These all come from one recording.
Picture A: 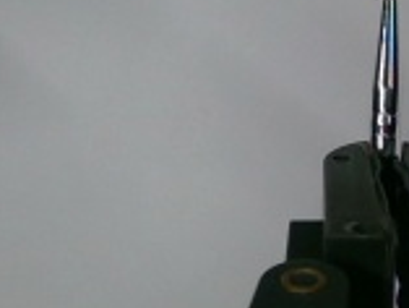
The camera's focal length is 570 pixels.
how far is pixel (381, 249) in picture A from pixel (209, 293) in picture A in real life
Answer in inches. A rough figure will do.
4in.
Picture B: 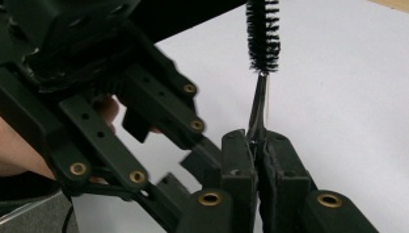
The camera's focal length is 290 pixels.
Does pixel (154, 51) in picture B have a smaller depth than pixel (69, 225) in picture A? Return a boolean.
True
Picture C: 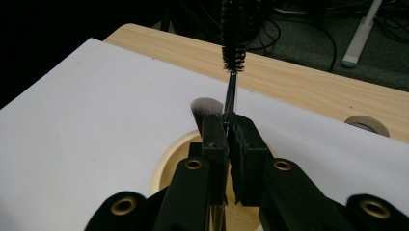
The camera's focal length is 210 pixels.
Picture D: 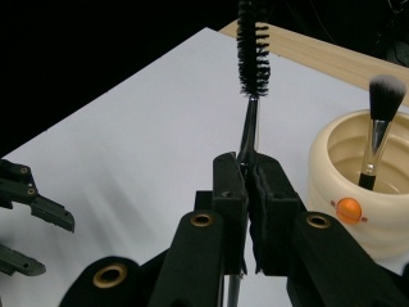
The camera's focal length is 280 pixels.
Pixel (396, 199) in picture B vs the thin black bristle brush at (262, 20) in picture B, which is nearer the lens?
The thin black bristle brush at (262, 20) in picture B.
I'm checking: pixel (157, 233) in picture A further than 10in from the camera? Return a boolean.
False
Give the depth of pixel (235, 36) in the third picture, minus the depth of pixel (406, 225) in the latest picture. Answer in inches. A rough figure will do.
-4in.
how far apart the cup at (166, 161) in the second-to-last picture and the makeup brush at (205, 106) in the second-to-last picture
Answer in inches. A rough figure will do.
2in.
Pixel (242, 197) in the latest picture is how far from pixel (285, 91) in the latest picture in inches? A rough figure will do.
14in.
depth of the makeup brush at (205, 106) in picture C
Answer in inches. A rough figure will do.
5in.
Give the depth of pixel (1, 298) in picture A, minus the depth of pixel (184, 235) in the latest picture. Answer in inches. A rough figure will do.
5in.
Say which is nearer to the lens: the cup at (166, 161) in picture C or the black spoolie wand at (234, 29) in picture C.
The black spoolie wand.
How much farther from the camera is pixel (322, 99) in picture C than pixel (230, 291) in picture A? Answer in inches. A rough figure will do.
5in.
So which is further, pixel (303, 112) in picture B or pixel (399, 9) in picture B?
Pixel (399, 9) in picture B.
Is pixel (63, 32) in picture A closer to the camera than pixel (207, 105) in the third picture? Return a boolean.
False
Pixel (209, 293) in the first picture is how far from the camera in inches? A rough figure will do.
7in.
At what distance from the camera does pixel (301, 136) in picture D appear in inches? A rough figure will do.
14in.
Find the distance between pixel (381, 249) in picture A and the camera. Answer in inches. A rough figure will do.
3in.
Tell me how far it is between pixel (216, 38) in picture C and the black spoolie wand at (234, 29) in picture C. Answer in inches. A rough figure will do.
54in.
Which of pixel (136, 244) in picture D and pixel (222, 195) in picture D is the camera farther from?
Pixel (136, 244) in picture D.
